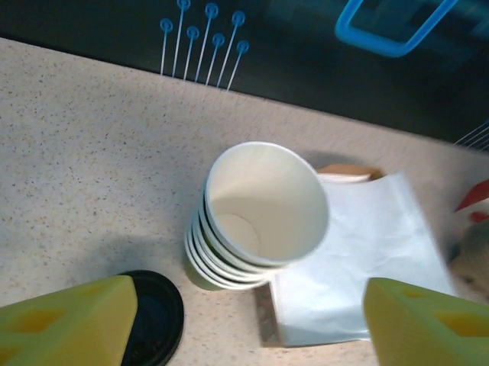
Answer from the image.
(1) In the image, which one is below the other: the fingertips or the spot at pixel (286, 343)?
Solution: The spot at pixel (286, 343).
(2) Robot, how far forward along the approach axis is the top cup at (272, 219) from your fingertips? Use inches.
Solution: 5.9
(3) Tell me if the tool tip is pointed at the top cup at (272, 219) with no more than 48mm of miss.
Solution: No.
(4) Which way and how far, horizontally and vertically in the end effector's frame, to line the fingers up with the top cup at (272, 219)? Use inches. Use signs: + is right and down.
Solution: [0.8, 2.9]
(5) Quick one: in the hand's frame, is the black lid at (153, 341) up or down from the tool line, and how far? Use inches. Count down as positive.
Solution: 6.8
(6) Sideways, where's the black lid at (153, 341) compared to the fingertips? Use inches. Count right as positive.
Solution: -3.3
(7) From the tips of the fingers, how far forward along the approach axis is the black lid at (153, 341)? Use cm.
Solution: 10.1
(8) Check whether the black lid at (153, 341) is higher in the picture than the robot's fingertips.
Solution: No.
